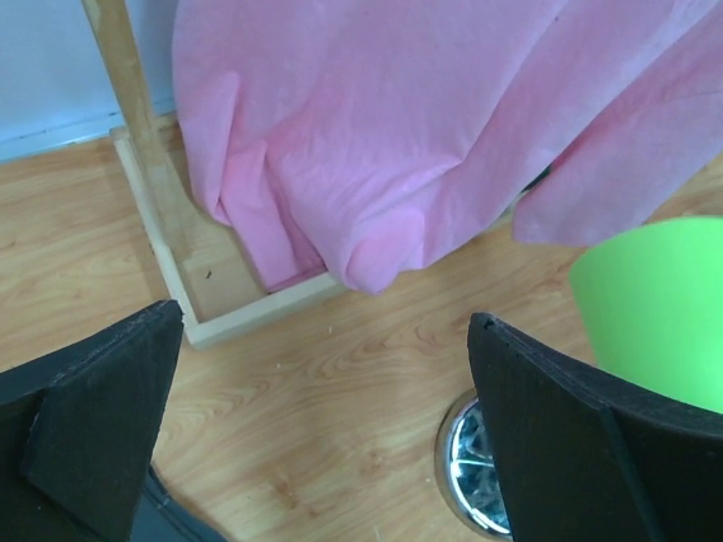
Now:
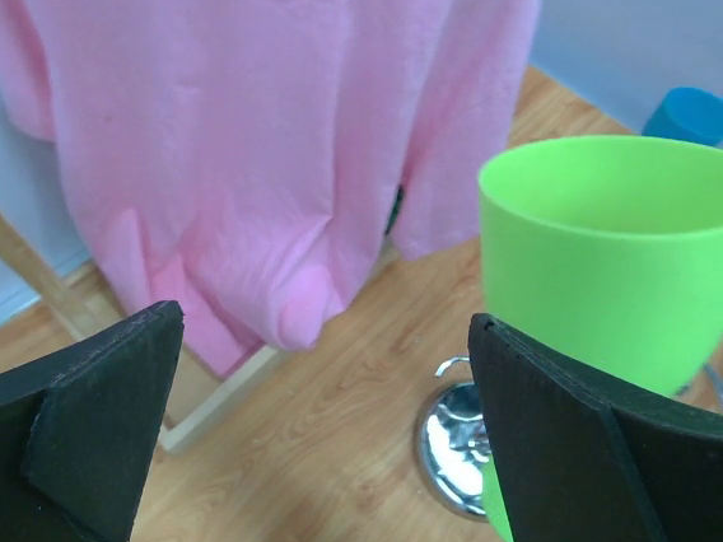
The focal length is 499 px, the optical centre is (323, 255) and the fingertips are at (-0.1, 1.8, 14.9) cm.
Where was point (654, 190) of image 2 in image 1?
out of view
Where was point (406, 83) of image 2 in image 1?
[660, 29]
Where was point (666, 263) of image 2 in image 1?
out of view
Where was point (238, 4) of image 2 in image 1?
out of view
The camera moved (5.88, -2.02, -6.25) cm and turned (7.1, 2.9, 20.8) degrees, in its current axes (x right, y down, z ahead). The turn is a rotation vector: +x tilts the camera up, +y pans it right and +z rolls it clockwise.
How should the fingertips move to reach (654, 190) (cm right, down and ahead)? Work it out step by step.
In image 1: out of view, so can't triangulate
Depth by eye: about 17.6 cm
Right of the camera: about 11.9 cm
Down from the camera: about -2.3 cm
Offset = (right, down, depth) - fingertips = (11.9, -2.3, 17.6) - (-0.1, 1.8, 14.9) = (12.0, -4.1, 2.7) cm
Is that point where the fingertips would close? no
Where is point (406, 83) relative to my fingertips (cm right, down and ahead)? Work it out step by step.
In image 1: (660, 29)
Lens distortion: small
Corrected for the turn = (660, 29) rotated by (-7.1, -2.9, -20.8) degrees = (525, 14)
Shift in x = 525 - 406 = 119 px
Pixels from centre = 525 - 323 = 202 px
Depth = (focal length * move right - pixels from centre * move ahead) / shift = (499 * 5.88 - 202 * (-6.25)) / 119 = (2934.12 - (-1262.5)) / 119 = 4196.62 / 119 = 35.3 cm
Right of the camera = (x - centre x) * depth / focal length = (406 - 323) * 35.3 / 499 = 5.9 cm
Down from the camera = (y - centre y) * depth / focal length = (83 - 255) * 35.3 / 499 = -12.2 cm
Offset = (right, down, depth) - fingertips = (5.9, -12.2, 35.3) - (-0.1, 1.8, 14.9) = (6.0, -14.0, 20.4) cm
Is that point where the fingertips would close? no
